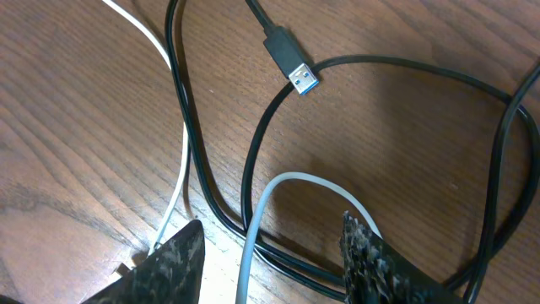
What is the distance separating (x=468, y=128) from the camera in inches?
5.88

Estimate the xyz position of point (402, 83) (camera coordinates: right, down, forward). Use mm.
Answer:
(77, -38, 155)

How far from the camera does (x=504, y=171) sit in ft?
0.477

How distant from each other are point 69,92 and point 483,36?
248 mm

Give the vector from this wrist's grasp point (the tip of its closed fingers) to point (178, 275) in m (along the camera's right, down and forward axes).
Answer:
(-0.020, -0.006, -0.032)

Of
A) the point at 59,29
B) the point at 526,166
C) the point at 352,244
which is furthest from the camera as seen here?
the point at 59,29

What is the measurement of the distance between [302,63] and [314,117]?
0.100ft

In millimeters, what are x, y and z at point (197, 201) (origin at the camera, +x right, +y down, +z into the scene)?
(-39, 29, 155)

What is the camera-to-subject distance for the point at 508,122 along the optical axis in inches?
5.71

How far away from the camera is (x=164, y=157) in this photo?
0.524 ft

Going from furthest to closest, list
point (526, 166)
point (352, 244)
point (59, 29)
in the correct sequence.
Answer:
1. point (59, 29)
2. point (526, 166)
3. point (352, 244)

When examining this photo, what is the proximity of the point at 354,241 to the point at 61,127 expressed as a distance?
18.0 cm

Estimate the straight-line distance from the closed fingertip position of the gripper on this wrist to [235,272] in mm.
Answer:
65

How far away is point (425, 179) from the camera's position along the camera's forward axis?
14.8 cm

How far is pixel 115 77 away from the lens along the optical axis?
0.551 feet

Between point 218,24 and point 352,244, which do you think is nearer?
point 352,244

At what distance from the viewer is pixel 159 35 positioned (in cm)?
16.9

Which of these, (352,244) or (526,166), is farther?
(526,166)

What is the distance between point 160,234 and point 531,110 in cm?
21.6

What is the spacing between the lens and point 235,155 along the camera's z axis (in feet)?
0.514

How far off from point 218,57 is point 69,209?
12.7 centimetres

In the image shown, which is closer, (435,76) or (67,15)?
(435,76)

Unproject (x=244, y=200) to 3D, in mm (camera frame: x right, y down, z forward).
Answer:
(-13, 27, 151)

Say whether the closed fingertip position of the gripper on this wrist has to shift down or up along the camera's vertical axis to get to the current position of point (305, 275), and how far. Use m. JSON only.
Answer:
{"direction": "down", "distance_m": 0.032}

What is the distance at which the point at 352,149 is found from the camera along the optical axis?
0.500 feet

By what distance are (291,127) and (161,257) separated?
10.6cm

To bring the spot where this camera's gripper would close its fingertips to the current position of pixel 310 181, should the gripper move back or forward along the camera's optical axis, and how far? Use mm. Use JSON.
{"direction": "forward", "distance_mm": 57}
